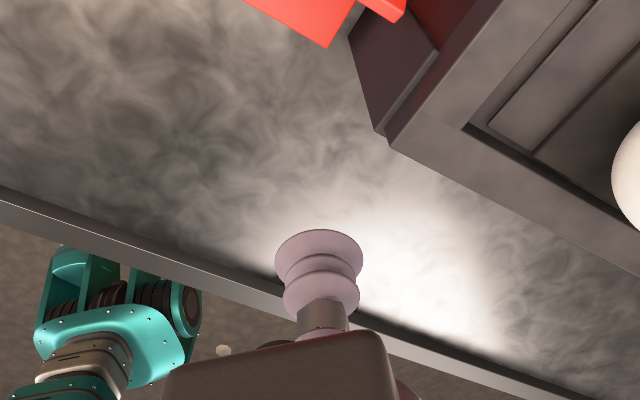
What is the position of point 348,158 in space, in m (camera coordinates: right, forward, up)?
(0.035, 0.592, 0.051)

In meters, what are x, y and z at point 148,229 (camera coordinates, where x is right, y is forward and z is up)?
(-0.231, 0.644, -0.040)

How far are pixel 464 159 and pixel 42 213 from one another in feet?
1.688

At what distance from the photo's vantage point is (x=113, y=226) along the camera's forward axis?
0.634 metres

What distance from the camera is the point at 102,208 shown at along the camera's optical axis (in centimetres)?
61.9

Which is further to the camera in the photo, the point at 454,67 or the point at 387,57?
the point at 387,57

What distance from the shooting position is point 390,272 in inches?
28.30

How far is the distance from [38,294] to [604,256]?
2106mm

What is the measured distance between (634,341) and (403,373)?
1.696 metres

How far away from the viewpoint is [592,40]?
302 millimetres

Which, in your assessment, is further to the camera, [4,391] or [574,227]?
[4,391]

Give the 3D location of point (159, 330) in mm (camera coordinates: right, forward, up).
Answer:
(-267, 798, -217)

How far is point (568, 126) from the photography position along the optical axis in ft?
1.084

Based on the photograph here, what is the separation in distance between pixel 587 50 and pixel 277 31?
0.968 ft

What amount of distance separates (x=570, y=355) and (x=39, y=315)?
3.172ft

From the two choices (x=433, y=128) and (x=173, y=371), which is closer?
(x=173, y=371)

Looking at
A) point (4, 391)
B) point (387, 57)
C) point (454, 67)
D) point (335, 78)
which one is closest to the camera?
point (454, 67)

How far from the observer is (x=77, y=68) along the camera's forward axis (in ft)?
1.659

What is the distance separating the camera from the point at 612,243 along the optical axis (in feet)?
1.268

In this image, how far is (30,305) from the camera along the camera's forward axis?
6.518ft

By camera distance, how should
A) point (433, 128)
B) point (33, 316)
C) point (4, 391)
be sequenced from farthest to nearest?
1. point (4, 391)
2. point (33, 316)
3. point (433, 128)

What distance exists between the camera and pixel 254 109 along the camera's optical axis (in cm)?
54.5

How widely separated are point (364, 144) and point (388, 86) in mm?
232
